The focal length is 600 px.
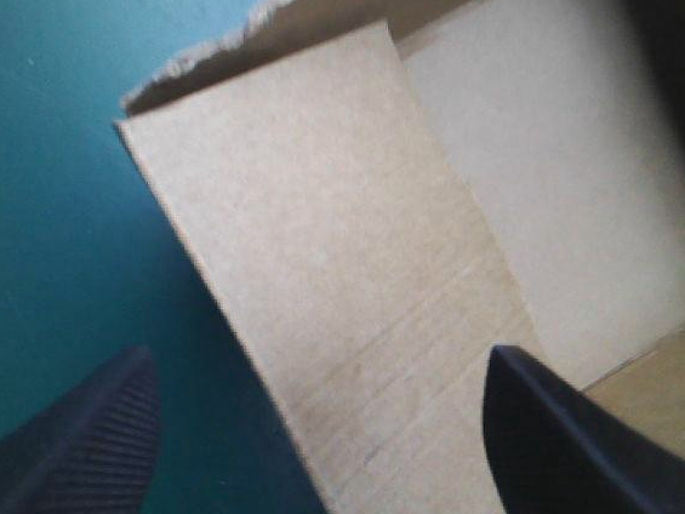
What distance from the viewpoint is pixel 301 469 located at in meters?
0.271

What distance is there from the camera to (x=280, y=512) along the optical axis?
271 millimetres

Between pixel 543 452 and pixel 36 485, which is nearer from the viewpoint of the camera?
pixel 36 485

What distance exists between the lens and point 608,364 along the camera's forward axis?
28.7cm

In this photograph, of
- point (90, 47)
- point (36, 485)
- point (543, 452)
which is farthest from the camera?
point (90, 47)

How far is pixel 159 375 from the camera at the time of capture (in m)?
0.259

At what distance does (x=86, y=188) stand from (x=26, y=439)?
0.187 meters

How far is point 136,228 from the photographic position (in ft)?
0.830

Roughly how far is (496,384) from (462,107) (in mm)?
181

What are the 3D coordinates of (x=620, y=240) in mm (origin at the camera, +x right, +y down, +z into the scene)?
(128, -8, 284)

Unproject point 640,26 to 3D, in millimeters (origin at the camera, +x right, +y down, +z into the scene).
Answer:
(136, -106, 278)

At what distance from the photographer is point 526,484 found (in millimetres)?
103

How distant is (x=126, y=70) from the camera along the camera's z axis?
0.810ft

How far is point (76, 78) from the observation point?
244 millimetres

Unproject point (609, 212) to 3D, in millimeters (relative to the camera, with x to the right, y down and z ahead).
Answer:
(123, -21, 282)

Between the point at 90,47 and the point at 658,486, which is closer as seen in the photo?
the point at 658,486

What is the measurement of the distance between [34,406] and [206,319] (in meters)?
0.079

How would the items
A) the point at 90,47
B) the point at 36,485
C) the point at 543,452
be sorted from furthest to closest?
the point at 90,47 → the point at 543,452 → the point at 36,485

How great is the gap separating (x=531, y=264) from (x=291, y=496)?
0.491 ft

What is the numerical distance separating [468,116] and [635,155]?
0.266 ft

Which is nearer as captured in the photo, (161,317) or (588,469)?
(588,469)

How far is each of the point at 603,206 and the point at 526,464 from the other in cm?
20.8

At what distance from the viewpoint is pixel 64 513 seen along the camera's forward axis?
0.079 m
